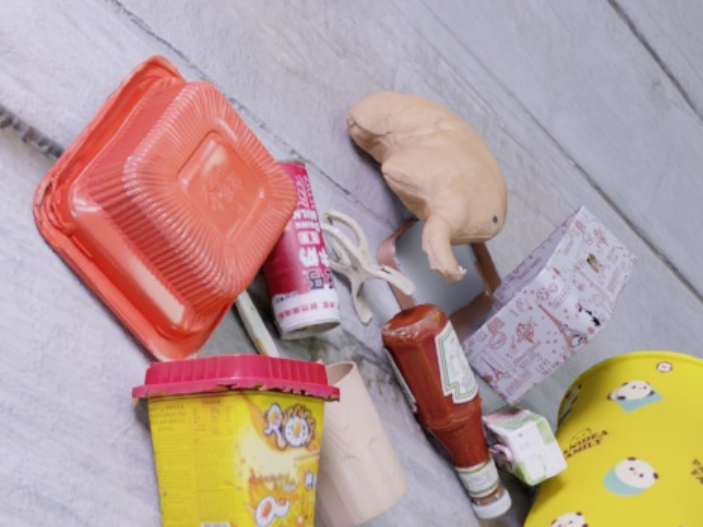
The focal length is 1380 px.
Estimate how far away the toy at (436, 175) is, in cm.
121.1
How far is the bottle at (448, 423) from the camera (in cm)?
121.5
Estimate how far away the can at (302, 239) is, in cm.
107.8
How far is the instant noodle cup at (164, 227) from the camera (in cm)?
95.2
